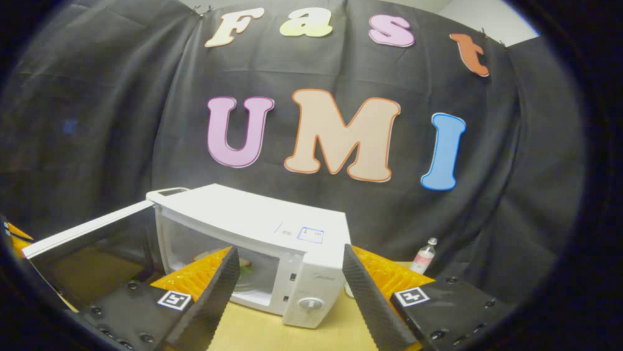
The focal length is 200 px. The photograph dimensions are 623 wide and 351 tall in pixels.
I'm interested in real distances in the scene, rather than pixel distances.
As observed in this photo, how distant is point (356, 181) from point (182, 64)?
973 mm

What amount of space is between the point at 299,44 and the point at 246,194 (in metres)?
0.665

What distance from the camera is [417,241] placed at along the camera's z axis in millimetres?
649

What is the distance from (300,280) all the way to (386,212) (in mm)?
465

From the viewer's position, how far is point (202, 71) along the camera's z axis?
0.678 meters

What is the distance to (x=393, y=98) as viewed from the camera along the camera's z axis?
0.593 meters

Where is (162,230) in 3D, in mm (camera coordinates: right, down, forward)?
(-310, 140, 321)

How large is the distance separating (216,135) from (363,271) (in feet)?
2.416

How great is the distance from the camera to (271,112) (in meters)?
0.664

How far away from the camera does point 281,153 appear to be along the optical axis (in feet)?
2.227

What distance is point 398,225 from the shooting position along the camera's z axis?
0.653 meters

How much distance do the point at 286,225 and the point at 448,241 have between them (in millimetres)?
689

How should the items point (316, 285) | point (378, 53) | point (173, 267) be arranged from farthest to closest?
point (378, 53), point (173, 267), point (316, 285)

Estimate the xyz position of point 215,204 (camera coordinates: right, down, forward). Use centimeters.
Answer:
(-21.7, 7.9, 41.4)

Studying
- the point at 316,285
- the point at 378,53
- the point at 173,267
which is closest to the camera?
the point at 316,285

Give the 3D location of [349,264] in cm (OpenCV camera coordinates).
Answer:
(3.0, 7.7, 13.6)

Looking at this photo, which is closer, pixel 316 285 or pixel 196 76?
pixel 316 285

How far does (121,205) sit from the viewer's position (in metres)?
0.608

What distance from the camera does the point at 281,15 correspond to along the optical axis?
2.009 feet

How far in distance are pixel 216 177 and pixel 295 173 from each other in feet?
1.039

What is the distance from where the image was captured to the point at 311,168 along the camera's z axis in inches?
26.29

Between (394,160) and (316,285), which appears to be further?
(394,160)

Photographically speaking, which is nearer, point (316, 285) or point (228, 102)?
point (316, 285)
